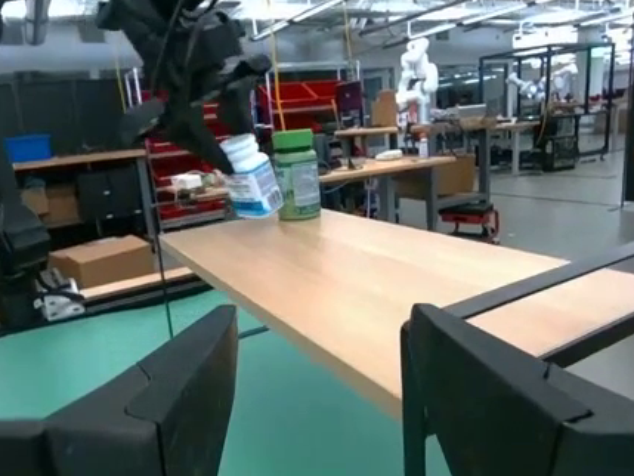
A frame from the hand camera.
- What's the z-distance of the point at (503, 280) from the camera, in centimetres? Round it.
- Around 31 centimetres.
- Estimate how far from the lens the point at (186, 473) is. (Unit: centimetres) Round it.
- That's 7 centimetres.
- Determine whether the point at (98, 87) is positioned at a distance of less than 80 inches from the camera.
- No
